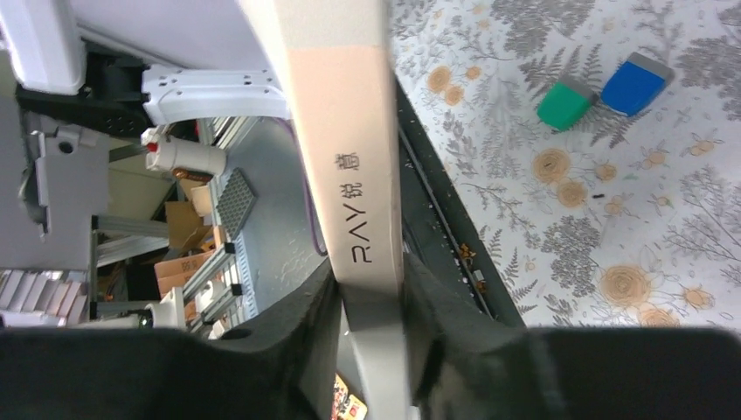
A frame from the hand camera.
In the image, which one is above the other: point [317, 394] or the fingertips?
The fingertips.
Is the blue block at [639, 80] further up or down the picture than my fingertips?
Up.
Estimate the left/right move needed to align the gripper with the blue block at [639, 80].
Right: 0.257 m.
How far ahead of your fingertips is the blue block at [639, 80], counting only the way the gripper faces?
0.250 m.
